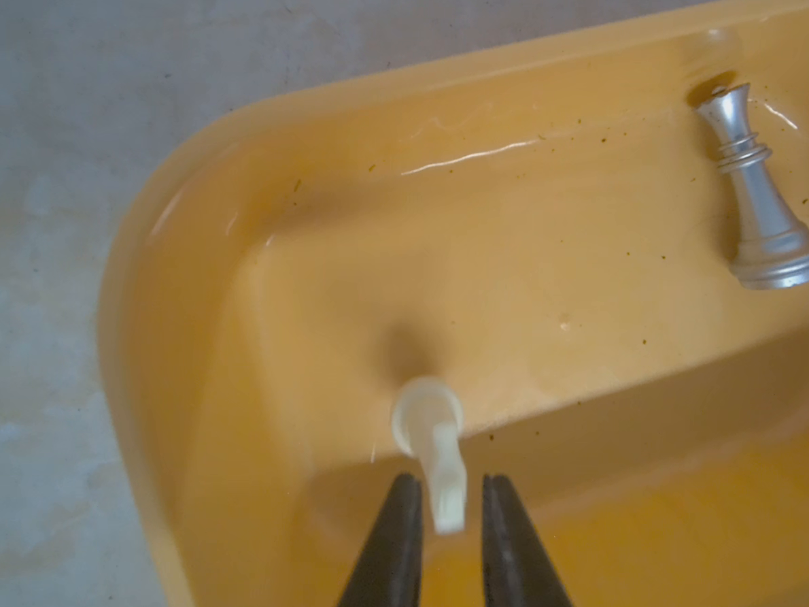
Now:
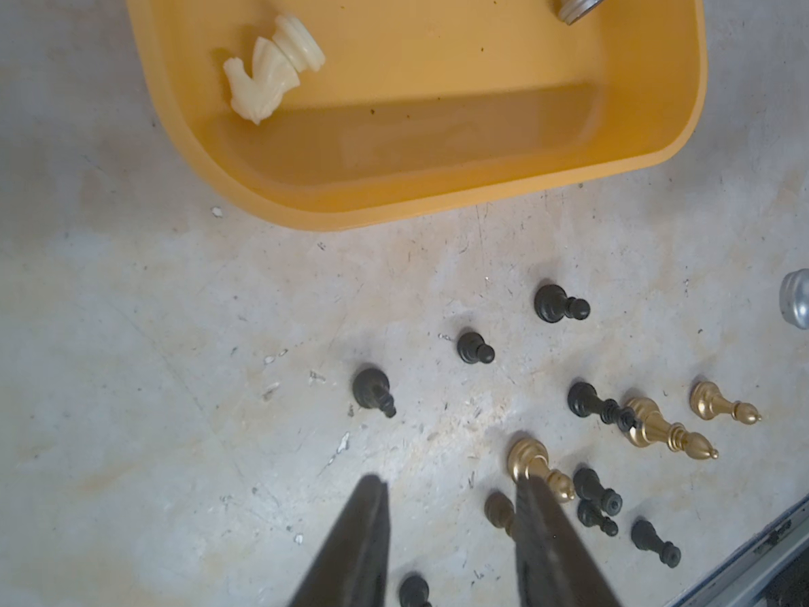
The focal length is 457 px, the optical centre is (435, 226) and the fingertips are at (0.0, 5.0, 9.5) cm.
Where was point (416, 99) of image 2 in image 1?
[548, 413]
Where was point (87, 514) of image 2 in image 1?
out of view
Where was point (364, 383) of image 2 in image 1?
out of view
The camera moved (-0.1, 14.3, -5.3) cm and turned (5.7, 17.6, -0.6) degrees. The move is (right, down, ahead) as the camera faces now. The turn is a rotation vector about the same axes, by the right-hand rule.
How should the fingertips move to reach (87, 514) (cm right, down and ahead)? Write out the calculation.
Same point in image 1: out of view, so can't triangulate
Estimated depth ≈ 17.3 cm
Right of the camera ≈ -13.3 cm
Down from the camera ≈ 10.2 cm
From the fingertips = (right, down, depth) - fingertips = (-13.3, 10.2, 17.3) - (0.0, 5.0, 9.5) = (-13.3, 5.2, 7.8) cm
Would closing now pinch that exact spot? no
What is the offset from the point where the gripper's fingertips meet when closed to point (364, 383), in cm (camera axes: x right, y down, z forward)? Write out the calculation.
Same point in image 1: out of view, so can't triangulate
Estimated depth ≈ 20.9 cm
Right of the camera ≈ -3.2 cm
Down from the camera ≈ 6.7 cm
From the fingertips = (right, down, depth) - fingertips = (-3.2, 6.7, 20.9) - (0.0, 5.0, 9.5) = (-3.2, 1.7, 11.4) cm
Would closing now pinch that exact spot? no
